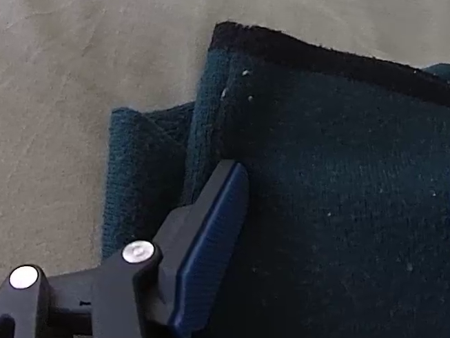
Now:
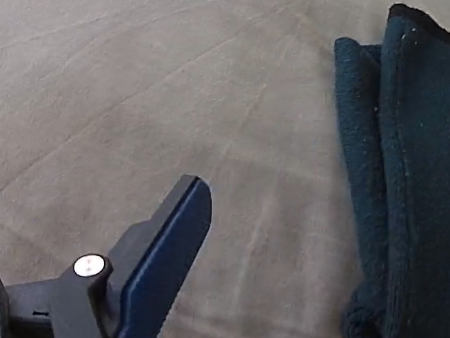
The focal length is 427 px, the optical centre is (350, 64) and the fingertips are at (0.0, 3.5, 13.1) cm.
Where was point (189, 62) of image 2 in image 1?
out of view
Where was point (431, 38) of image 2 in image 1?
[291, 73]
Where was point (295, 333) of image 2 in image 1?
out of view
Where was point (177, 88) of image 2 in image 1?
out of view
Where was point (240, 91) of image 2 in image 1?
out of view
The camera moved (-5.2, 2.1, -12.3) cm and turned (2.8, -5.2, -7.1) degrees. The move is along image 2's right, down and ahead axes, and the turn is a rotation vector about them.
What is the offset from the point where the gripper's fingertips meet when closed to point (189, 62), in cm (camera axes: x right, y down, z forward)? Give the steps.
Match in image 1: out of view, so can't triangulate
Estimated depth ≈ 19.4 cm
Right of the camera ≈ -7.7 cm
Down from the camera ≈ -0.1 cm
Offset = (right, down, depth) - fingertips = (-7.7, -0.1, 19.4) - (0.0, 3.5, 13.1) = (-7.7, -3.6, 6.3) cm
Between the fingers? no
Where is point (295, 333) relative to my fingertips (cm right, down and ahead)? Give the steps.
Match in image 1: out of view, so can't triangulate
Estimated depth ≈ 13.6 cm
Right of the camera ≈ -2.1 cm
Down from the camera ≈ 10.0 cm
Offset = (right, down, depth) - fingertips = (-2.1, 10.0, 13.6) - (0.0, 3.5, 13.1) = (-2.1, 6.5, 0.5) cm
Between the fingers? no
